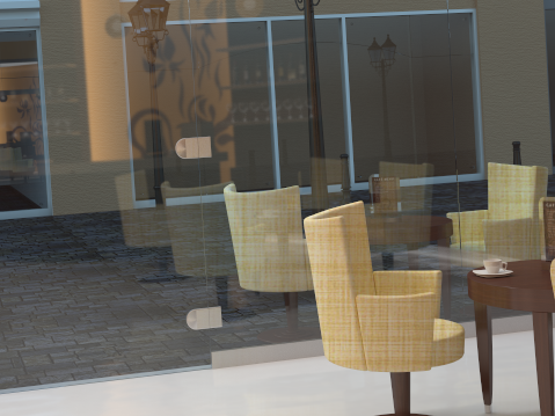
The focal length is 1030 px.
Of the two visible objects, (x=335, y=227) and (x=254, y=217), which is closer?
(x=335, y=227)

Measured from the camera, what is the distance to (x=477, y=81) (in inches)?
256

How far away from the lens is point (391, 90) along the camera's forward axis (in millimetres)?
6310

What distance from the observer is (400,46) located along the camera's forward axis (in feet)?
20.7

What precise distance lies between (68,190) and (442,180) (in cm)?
231

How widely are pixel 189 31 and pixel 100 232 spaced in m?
1.27

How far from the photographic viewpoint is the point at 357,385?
5.58 metres

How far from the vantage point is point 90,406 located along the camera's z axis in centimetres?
538

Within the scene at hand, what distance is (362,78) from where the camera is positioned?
6246 millimetres

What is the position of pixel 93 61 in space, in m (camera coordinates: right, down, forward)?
(-1.04, -0.83, 5.73)

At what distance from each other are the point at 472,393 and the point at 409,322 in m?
1.14

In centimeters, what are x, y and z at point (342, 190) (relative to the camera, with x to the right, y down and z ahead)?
(39, -11, 625)

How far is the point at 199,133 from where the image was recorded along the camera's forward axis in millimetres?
5951

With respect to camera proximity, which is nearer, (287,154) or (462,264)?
(287,154)

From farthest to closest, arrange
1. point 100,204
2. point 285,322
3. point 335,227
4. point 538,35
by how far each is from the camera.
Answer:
point 538,35, point 285,322, point 100,204, point 335,227

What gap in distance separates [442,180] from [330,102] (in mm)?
872

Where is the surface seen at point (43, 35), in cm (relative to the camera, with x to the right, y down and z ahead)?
(-131, -97, 562)

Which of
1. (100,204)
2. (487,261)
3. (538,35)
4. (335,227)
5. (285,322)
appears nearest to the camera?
(335,227)

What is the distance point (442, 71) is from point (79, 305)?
2.62 metres

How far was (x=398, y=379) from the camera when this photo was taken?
15.5 feet

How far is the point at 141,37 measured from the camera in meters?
5.81

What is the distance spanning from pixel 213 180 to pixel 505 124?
6.30 ft

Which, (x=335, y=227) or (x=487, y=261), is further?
(x=487, y=261)
